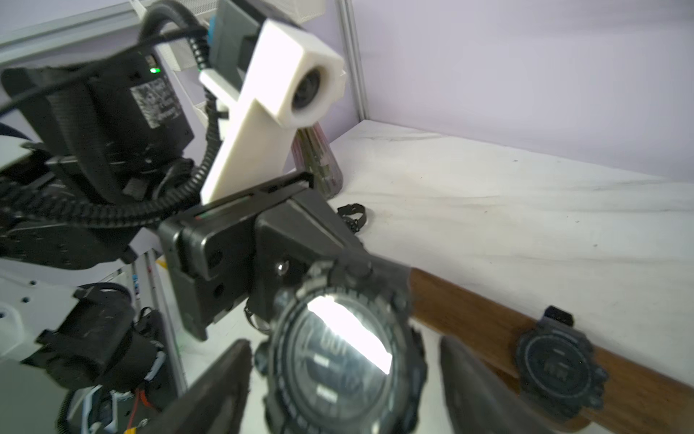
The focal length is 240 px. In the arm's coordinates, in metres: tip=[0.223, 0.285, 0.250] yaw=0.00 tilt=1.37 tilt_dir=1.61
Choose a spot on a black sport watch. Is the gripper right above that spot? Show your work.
Black sport watch: pixel (341, 356)
Going straight down, the gripper lands at: (344, 350)
Gap right in the image ≈ 0.005 m
Gap up in the image ≈ -0.015 m
Image right, in the arm's axes = (cos(yaw), sin(yaw)) = (cos(0.00), sin(0.00)) = (1.000, 0.000)
Image up, in the arm's axes = (-sin(yaw), cos(yaw)) = (0.000, 1.000)
Move = gap right × image right + gap up × image up = 0.005 × (1.000, 0.000) + (-0.015) × (0.000, 1.000) = (0.005, -0.015) m
Goal = tip + move = (0.223, 0.285) + (0.005, -0.015) = (0.228, 0.270) m
Distance to move = √(0.005² + (-0.015)²) = 0.016 m
Lined up (within 0.02 m)? 0.016 < 0.02, so yes
